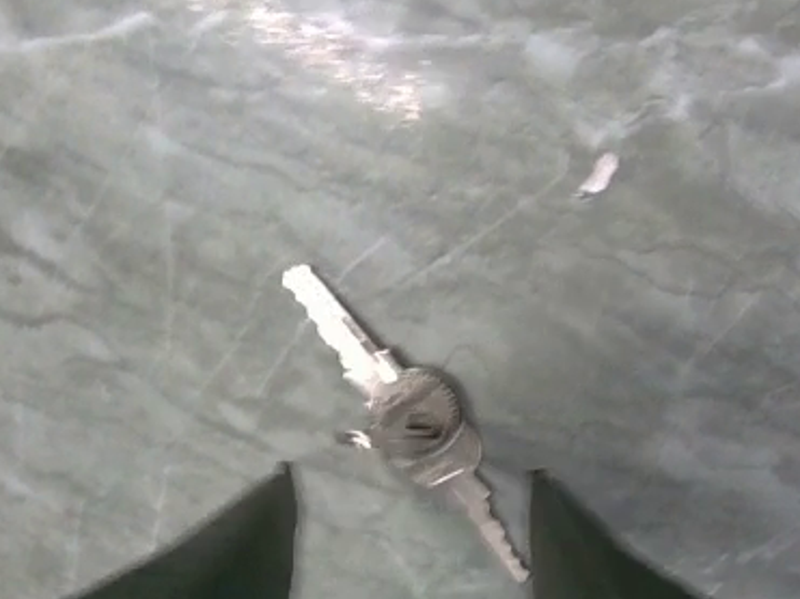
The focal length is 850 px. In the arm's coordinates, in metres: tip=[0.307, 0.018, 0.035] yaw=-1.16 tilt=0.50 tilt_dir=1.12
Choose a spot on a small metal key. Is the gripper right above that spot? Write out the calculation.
Small metal key: at (419, 429)
Where the gripper would land: (451, 433)
Offset right in the image: about -0.007 m
Offset up in the image: about 0.000 m
Image right, in the arm's axes = (cos(yaw), sin(yaw)) = (cos(-1.16), sin(-1.16)) = (0.399, -0.917)
Image up, in the arm's axes = (-sin(yaw), cos(yaw)) = (0.917, 0.399)
Move = offset right * image right + offset up * image up = -0.007 * (0.399, -0.917) + 0.000 * (0.917, 0.399) = (-0.003, 0.006) m
New position = tip + move = (0.307, 0.018) + (-0.003, 0.006) = (0.304, 0.024) m
Length of the move = sqrt((-0.003)^2 + 0.006^2) = 0.007 m
Lined up (within 0.02 m)? 0.007 < 0.02, so yes
